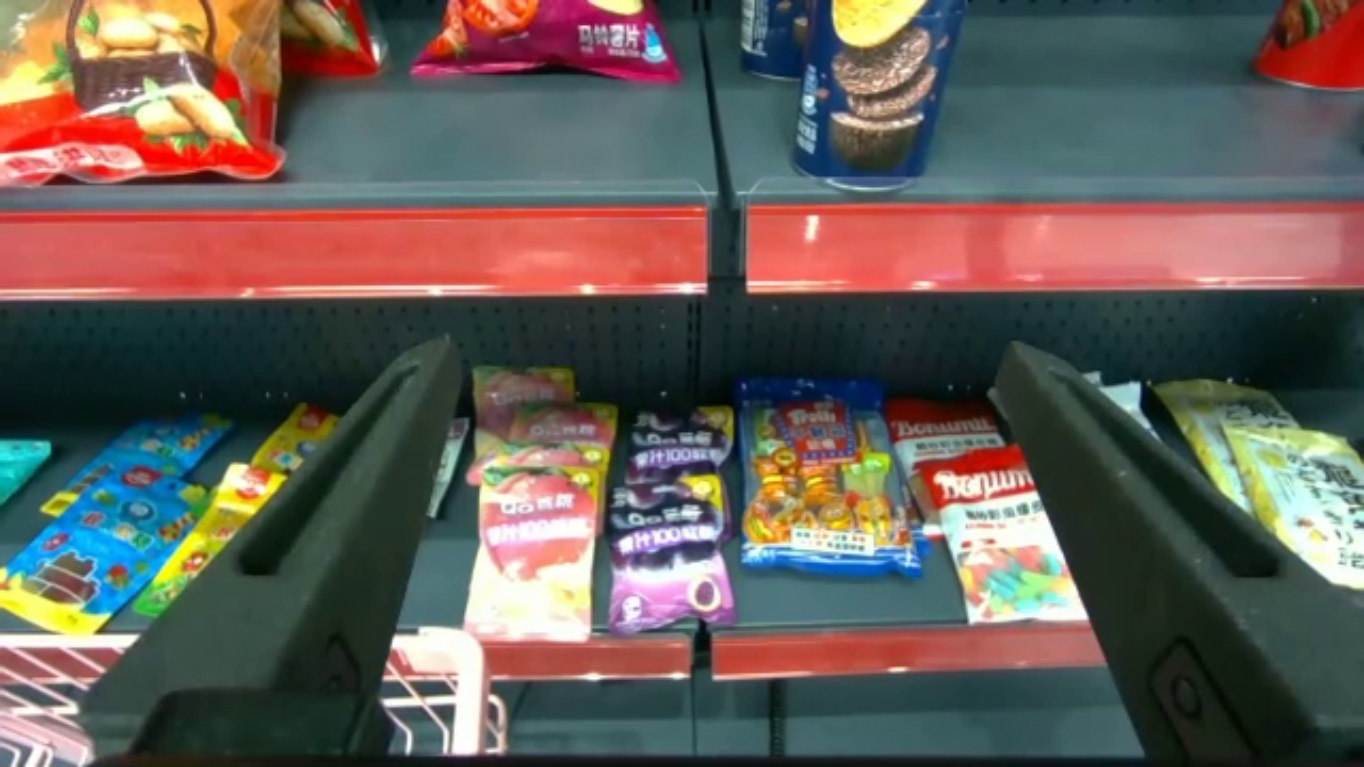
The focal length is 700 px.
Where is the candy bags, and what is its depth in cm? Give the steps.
Position in the image: (663, 531)
Edges: (608, 521), (727, 520)
Apparent span = sqrt((727 - 608)^2 + (521 - 520)^2) = 119 px
True span ≈ 11.4 cm
Distance from the camera = focal length * true span / apparent span = 700 * 11.4 / 119 = 67.1 cm
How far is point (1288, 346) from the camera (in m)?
0.793
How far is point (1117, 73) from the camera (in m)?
0.449
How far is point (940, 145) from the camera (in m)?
0.346
